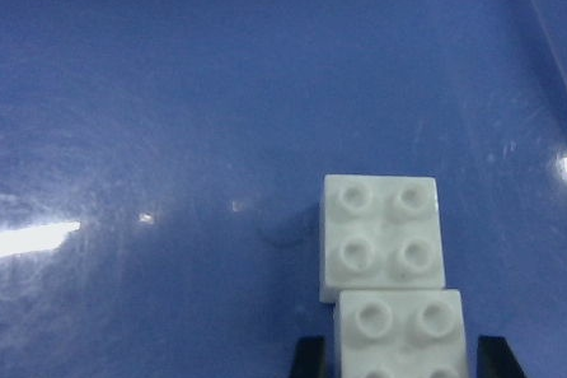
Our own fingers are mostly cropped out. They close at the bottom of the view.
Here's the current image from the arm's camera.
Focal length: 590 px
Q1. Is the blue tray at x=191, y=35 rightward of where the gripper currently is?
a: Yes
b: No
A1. b

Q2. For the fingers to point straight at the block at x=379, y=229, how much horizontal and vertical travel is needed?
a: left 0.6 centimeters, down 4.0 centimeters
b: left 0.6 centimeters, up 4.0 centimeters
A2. b

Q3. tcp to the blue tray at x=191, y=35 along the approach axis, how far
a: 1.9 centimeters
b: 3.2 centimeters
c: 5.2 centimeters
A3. c

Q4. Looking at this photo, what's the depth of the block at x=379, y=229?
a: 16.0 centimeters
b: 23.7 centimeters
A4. a

